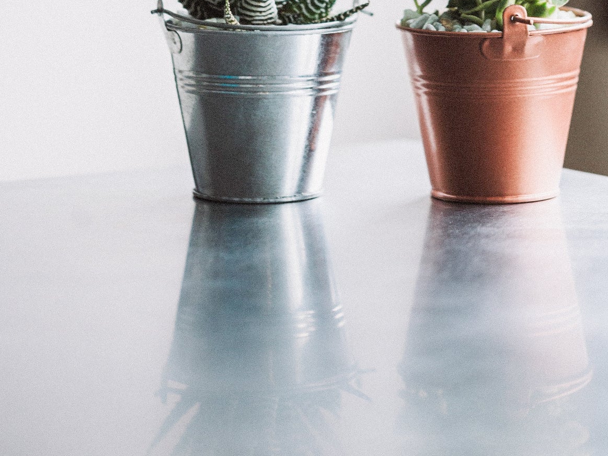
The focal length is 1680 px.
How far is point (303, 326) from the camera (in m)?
0.519
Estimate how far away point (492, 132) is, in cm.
63.9
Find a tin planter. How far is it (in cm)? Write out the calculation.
Position in the image: (257, 104)
Edges: (243, 25), (273, 201)
Span in pixels = sqrt((273 - 243)^2 + (201 - 25)^2) = 179 px
True span: about 6.8 cm
Distance from the camera = focal length * true span / span in pixels = 1680 * 6.8 / 179 = 63.8 cm
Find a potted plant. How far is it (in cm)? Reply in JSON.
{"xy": [495, 21], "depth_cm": 63.9}
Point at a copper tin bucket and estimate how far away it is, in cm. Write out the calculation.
Position in the image: (497, 105)
Edges: (468, 200), (523, 9)
Span in pixels = sqrt((523 - 468)^2 + (200 - 9)^2) = 199 px
True span: about 7.6 cm
Distance from the camera = focal length * true span / span in pixels = 1680 * 7.6 / 199 = 64.2 cm
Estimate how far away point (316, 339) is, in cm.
51.0
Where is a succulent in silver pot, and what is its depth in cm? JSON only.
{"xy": [255, 41], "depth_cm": 63.1}
